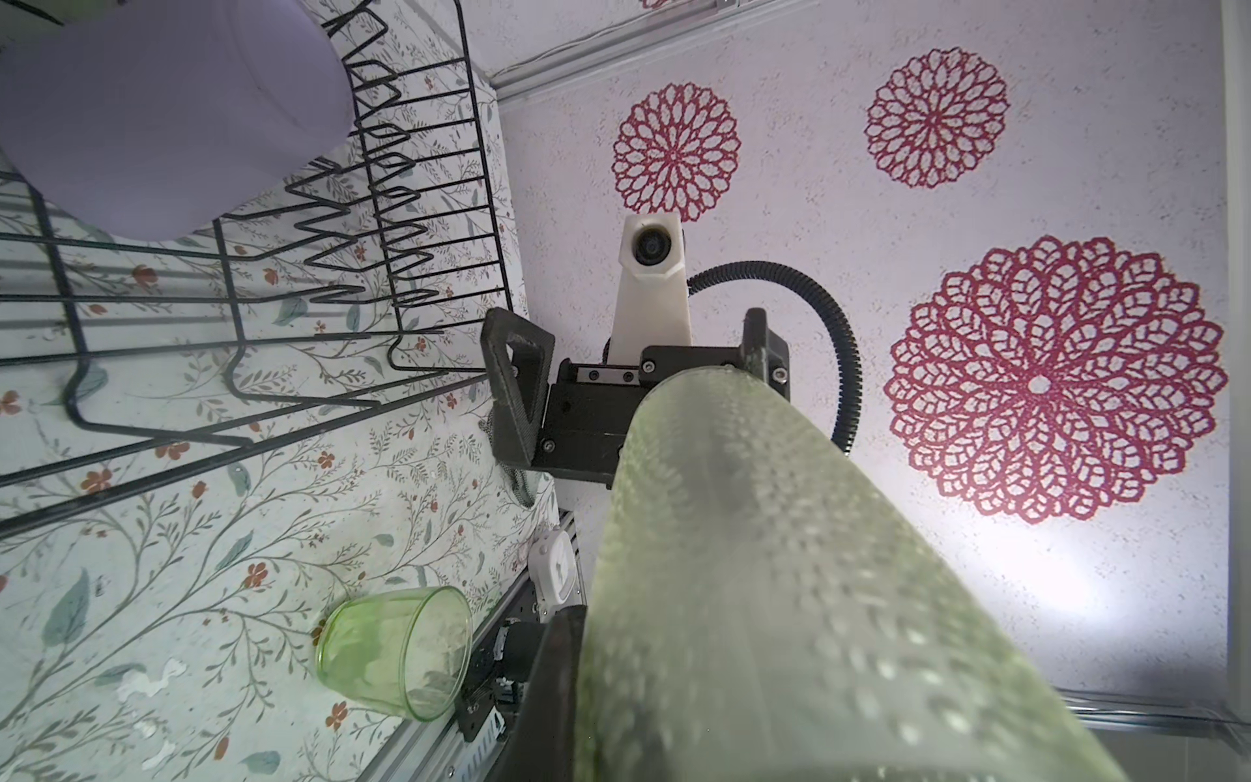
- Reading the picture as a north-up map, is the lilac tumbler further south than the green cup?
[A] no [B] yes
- A
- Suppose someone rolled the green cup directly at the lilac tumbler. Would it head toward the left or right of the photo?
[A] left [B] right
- A
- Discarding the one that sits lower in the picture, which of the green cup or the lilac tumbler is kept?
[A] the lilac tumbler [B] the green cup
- A
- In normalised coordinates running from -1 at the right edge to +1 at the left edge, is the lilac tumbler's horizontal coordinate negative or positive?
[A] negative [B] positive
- B
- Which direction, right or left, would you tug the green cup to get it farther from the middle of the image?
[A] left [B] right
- A
